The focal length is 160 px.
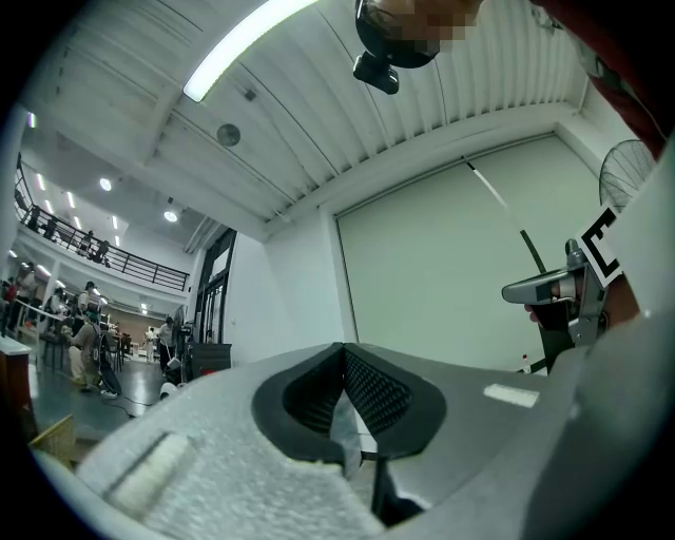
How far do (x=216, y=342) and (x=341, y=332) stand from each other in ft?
11.649

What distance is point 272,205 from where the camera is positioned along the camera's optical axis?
2.065 m

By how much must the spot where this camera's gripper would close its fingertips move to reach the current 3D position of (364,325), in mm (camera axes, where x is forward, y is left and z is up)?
(1301, -220, -482)

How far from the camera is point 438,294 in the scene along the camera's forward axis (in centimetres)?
117.7

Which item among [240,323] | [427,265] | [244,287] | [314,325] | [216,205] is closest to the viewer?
[427,265]

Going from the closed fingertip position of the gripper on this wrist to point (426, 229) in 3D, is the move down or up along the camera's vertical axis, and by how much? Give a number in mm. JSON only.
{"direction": "up", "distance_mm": 417}

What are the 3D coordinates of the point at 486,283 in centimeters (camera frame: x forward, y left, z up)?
(99.6, -116.8, -12.5)

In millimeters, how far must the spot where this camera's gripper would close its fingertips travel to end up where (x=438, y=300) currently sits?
1337

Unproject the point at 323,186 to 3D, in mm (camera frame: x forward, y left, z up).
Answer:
(1891, 210, 1040)

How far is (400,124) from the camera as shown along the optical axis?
1.288m

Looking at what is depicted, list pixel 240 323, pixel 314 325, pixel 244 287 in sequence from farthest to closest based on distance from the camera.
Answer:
1. pixel 244 287
2. pixel 240 323
3. pixel 314 325

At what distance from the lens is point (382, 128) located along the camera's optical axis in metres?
1.296

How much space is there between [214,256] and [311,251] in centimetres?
463.0

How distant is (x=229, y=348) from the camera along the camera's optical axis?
1.636m

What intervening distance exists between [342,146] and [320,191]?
0.610 metres

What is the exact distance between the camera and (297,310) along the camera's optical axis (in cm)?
161.6

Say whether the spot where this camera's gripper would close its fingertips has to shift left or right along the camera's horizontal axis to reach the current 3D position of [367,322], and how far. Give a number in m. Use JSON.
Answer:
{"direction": "right", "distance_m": 0.248}

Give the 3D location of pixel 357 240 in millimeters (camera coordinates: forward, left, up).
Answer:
(1741, -192, 296)

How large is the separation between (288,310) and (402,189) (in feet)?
6.187

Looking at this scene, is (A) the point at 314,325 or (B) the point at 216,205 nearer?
(A) the point at 314,325

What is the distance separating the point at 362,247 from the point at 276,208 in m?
1.389

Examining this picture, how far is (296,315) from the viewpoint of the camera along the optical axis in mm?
1603

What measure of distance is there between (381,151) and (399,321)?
1.837m

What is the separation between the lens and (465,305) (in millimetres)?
1041

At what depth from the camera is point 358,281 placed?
1.583 meters

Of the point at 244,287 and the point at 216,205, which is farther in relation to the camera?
the point at 244,287

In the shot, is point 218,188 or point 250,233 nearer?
point 218,188
